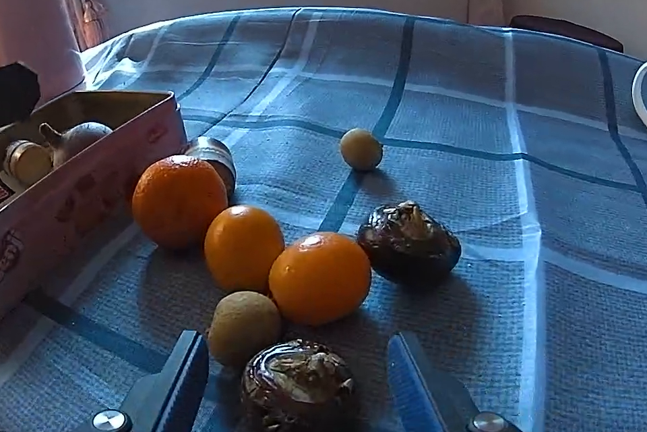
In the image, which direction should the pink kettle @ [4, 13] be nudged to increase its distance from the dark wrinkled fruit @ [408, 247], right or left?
left
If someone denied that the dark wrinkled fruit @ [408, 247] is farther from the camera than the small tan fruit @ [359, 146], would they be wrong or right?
right
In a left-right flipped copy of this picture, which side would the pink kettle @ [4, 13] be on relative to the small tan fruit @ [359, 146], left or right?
right
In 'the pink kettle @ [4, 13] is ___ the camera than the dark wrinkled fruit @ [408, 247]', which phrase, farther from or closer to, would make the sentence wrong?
closer to
